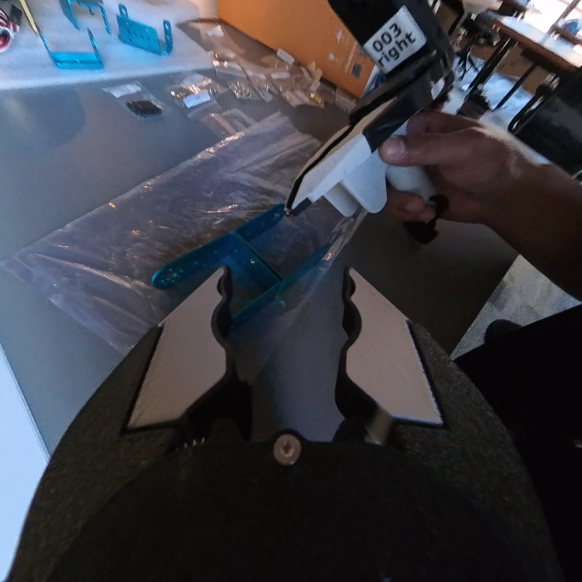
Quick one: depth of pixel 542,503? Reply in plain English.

The camera is 14.3 centimetres from pixel 542,503.

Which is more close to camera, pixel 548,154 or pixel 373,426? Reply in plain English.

Pixel 373,426 is closer to the camera.

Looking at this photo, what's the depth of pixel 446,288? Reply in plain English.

About 24.8 centimetres from the camera.

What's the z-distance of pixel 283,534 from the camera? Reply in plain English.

4.1 centimetres, roughly.

